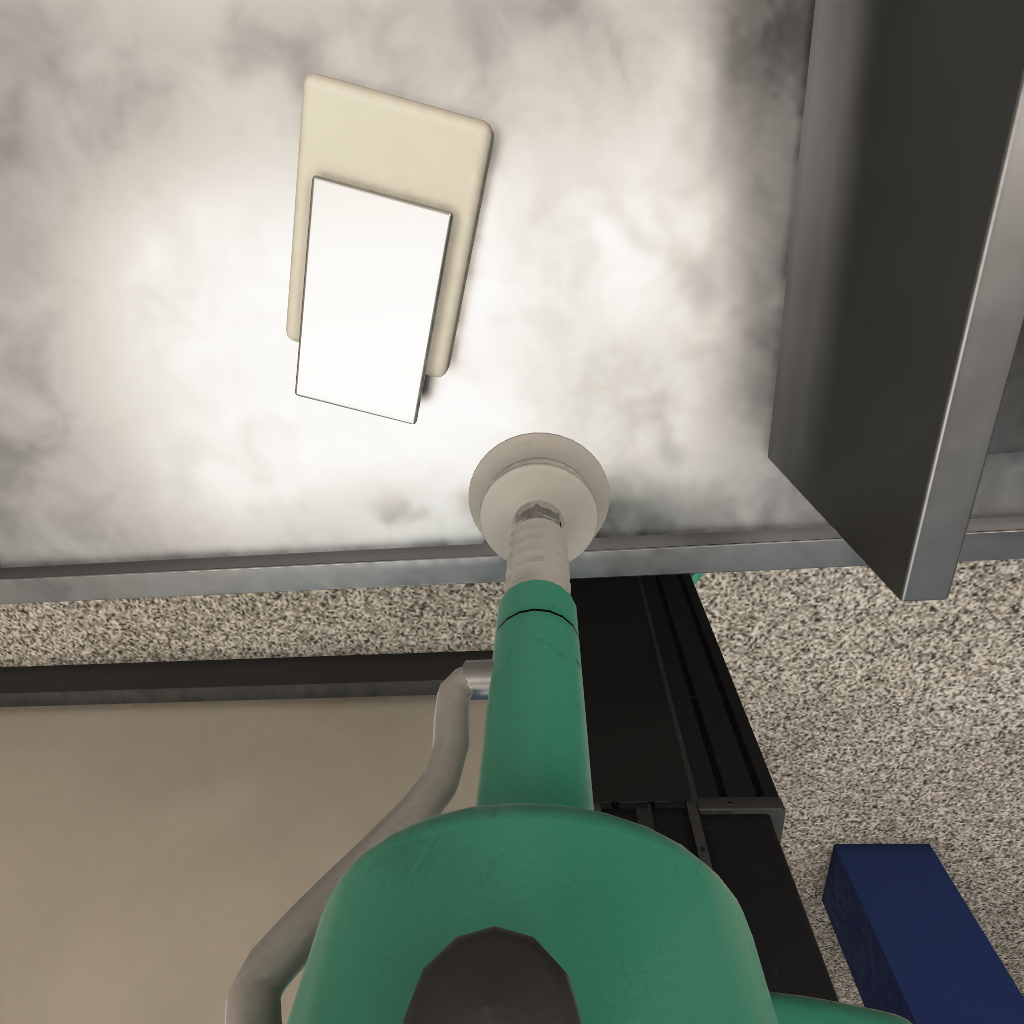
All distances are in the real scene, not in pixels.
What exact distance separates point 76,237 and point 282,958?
0.577 m

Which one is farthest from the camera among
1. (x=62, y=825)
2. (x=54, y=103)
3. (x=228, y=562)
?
(x=62, y=825)

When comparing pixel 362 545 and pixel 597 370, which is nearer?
pixel 597 370

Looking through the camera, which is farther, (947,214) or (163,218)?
(163,218)

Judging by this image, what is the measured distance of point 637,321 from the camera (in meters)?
0.477

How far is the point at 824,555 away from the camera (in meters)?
0.531

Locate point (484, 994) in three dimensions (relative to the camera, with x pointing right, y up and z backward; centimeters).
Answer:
(-0.2, -3.1, -3.8)

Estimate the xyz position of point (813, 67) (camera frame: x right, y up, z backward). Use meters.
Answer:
(0.197, 0.291, -0.391)

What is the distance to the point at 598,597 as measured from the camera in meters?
1.006

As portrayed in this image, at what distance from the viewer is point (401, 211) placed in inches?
16.41

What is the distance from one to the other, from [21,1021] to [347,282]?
1.367 metres

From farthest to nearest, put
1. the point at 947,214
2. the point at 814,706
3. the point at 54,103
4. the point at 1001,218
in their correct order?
the point at 814,706 → the point at 54,103 → the point at 947,214 → the point at 1001,218

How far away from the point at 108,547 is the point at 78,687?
4.808ft

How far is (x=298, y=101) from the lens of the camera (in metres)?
0.424

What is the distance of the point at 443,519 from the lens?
0.564m

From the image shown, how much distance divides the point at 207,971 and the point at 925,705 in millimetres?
1852

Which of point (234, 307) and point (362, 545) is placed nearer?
point (234, 307)

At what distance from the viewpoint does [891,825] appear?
192.3 cm

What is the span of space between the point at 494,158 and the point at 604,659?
2.146 ft

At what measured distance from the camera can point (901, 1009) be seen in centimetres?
160.2

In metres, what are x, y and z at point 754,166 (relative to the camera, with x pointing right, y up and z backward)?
(0.173, 0.247, -0.426)

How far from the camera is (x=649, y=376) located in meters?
0.495

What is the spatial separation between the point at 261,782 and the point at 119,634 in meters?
0.710
